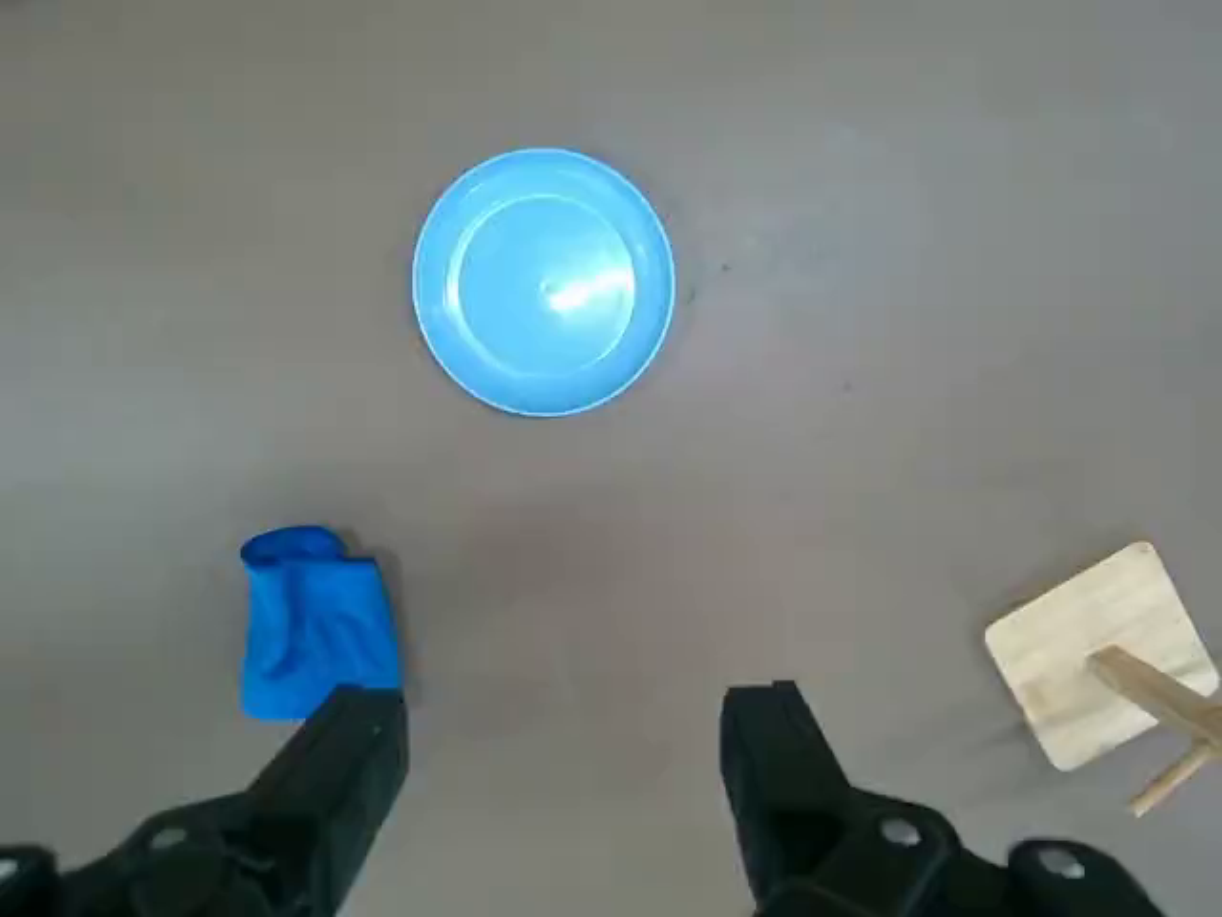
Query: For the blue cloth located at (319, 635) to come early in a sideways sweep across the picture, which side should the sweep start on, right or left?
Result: left
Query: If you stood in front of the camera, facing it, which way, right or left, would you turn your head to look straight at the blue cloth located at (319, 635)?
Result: right
